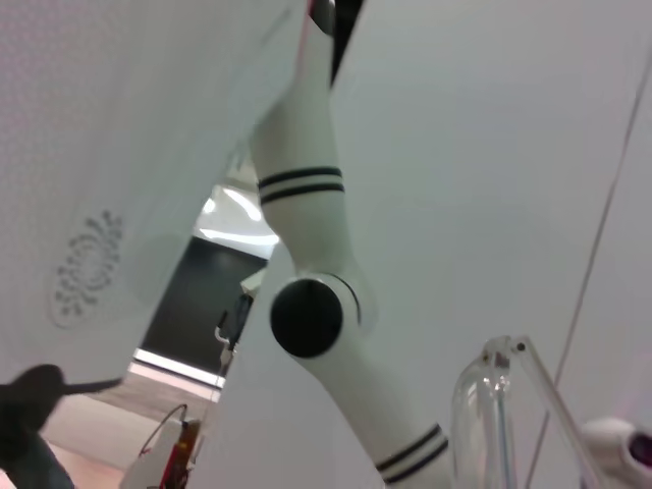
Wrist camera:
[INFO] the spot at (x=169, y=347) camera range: 4366 mm
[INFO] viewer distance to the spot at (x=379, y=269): 755 mm
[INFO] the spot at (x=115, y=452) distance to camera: 2840 mm
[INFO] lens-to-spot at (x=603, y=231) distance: 741 mm
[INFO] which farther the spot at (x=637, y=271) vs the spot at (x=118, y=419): The spot at (x=118, y=419)
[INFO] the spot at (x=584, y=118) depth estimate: 779 mm
